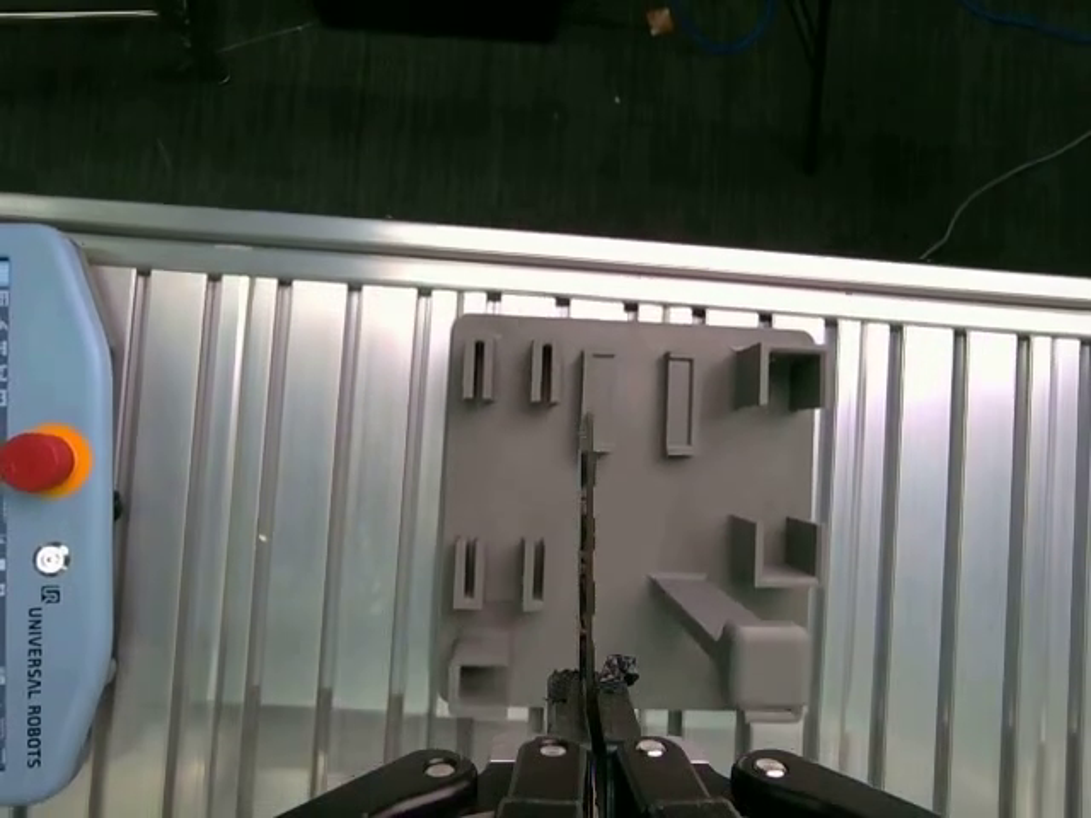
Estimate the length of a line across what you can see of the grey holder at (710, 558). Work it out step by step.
Physical size ≈ 20.0 cm
Edge pixels: (441, 514), (813, 521)
Size in pixels = √((813 - 441)² + (521 - 514)²) = 372 px
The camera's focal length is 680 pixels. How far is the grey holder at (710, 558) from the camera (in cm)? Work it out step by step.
Distance = focal length × physical size / size in pixels = 680 × 20.0 / 372 = 36.6 cm
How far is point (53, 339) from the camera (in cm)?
34.0
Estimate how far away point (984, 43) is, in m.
1.275
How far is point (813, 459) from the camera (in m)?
0.389
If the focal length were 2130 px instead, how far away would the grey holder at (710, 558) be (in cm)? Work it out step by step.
Distance = focal length × physical size / size in pixels = 2130 × 20.0 / 372 = 114.5 cm
